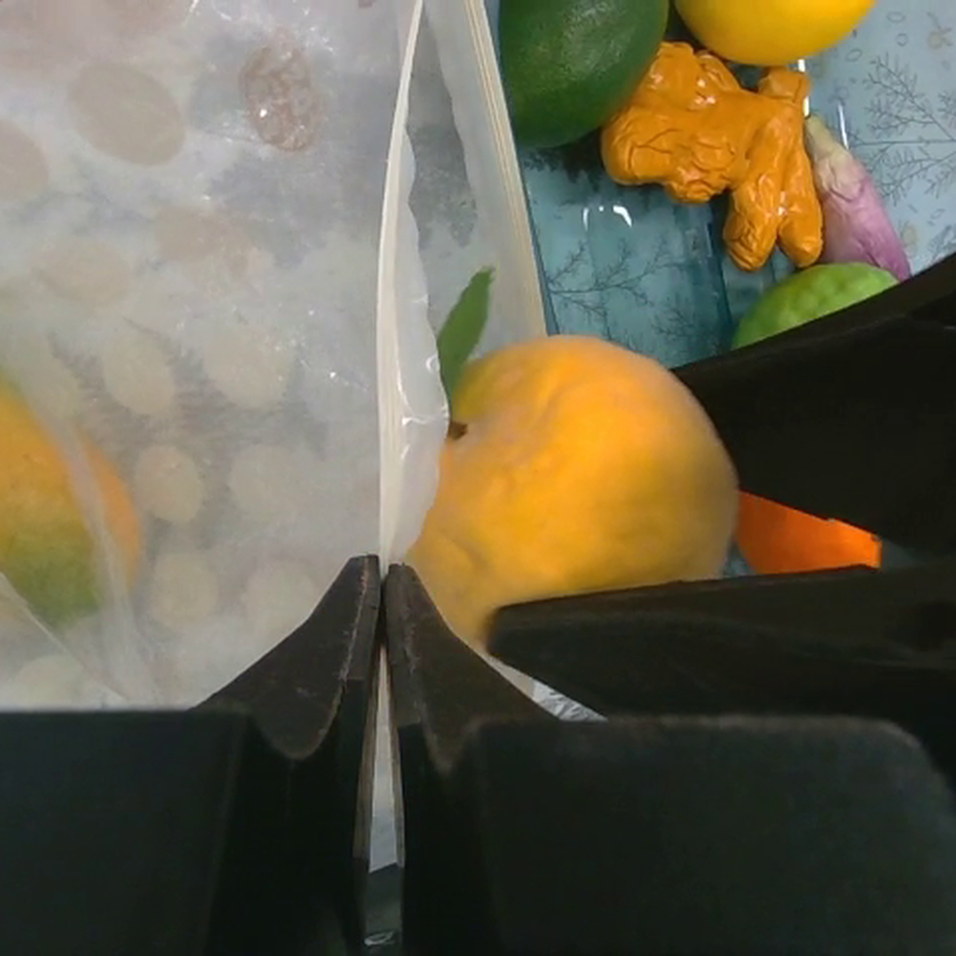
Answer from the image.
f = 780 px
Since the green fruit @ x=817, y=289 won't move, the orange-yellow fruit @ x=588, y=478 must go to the right in the image to meet it.
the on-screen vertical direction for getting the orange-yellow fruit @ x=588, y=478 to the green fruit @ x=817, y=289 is up
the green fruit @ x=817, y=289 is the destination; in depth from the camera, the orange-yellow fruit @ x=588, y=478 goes farther
